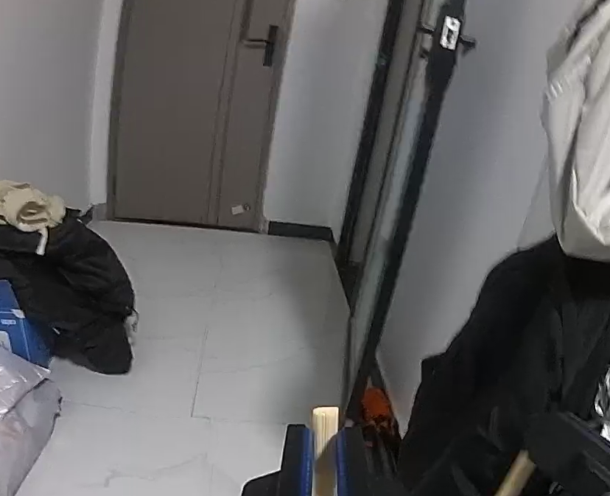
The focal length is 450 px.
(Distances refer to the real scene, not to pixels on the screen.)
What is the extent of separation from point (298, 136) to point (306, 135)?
40mm

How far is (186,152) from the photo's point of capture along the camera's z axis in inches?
88.06

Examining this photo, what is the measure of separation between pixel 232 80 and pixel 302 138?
18.11 inches

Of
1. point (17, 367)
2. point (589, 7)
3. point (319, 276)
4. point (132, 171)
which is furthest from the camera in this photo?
point (132, 171)

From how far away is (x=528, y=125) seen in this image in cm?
65.4

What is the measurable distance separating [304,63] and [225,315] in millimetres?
1283

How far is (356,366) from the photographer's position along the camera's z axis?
41.67 inches

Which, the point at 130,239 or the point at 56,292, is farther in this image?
the point at 130,239

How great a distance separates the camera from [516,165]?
2.250ft

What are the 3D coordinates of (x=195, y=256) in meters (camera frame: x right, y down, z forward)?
(-0.491, 0.031, 2.007)

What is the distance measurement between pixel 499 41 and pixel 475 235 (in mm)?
379

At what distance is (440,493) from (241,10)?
84.80 inches

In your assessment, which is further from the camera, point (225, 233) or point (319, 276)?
point (225, 233)

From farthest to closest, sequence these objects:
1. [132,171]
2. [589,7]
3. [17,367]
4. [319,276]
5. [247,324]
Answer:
[132,171], [319,276], [247,324], [17,367], [589,7]

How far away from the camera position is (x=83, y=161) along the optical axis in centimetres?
203.7

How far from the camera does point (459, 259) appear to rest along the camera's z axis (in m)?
0.857

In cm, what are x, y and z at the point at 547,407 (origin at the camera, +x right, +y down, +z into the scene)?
(23.1, 14.3, 36.5)

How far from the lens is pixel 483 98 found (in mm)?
796

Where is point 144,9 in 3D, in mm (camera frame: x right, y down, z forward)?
(-786, -1213, 1930)

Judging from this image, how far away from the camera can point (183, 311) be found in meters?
1.561

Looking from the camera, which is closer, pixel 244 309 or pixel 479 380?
pixel 479 380

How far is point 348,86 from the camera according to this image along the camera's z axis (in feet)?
7.066

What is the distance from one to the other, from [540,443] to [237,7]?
89.21 inches
